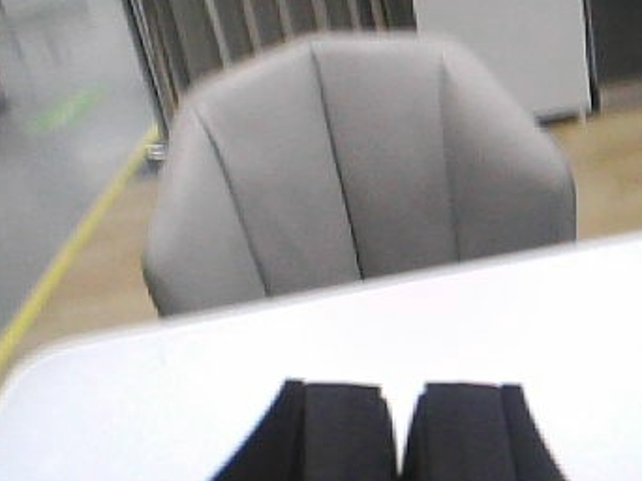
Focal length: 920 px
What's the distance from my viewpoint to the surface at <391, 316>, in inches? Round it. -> 32
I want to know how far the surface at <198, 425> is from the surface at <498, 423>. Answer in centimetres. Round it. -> 63
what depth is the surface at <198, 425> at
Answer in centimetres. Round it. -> 71
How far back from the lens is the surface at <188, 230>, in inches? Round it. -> 41
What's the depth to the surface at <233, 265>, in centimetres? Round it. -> 108
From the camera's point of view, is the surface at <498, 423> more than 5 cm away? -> Yes
